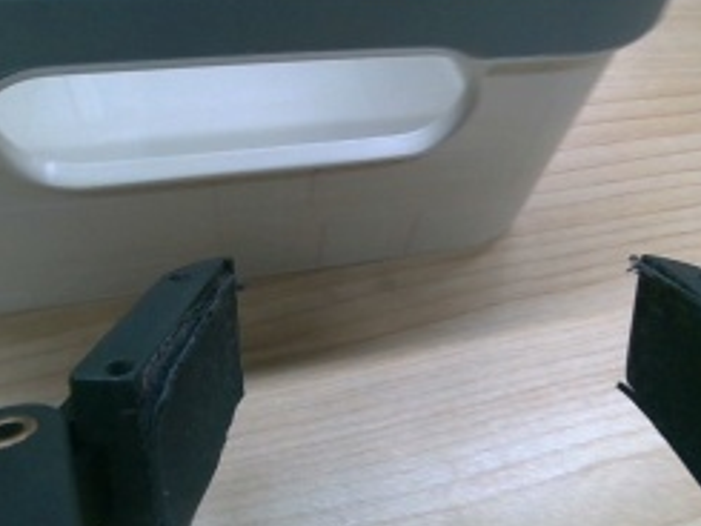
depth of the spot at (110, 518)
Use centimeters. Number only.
7.0
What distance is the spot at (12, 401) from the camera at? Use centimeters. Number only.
14.6
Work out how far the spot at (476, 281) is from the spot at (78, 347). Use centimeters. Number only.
10.7
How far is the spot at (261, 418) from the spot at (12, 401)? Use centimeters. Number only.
5.7
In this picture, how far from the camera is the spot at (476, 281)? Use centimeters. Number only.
17.9
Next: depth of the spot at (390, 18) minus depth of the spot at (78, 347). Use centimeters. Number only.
-5.4
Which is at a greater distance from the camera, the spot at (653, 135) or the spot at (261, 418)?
spot at (653, 135)
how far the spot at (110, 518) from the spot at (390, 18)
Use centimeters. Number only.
8.3
